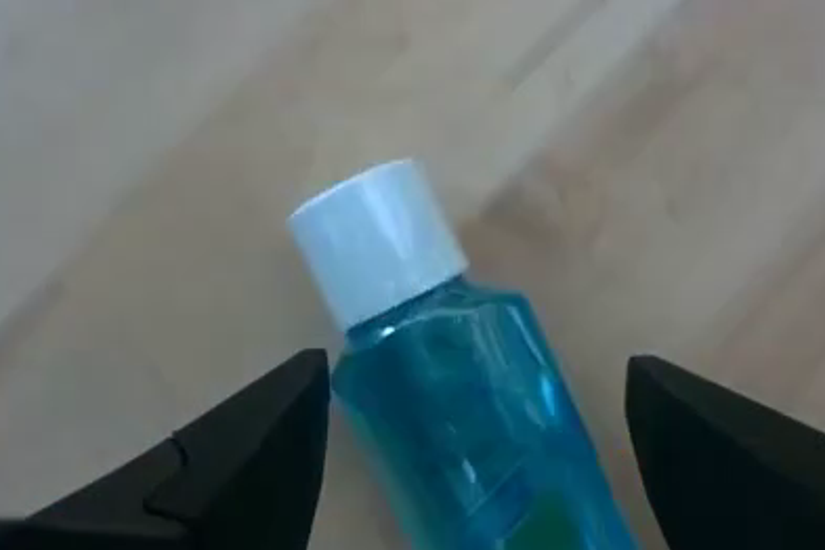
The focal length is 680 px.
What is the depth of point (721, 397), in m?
0.088
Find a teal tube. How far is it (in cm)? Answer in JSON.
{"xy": [462, 412], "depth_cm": 10.2}
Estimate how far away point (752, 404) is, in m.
0.086
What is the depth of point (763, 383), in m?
0.125
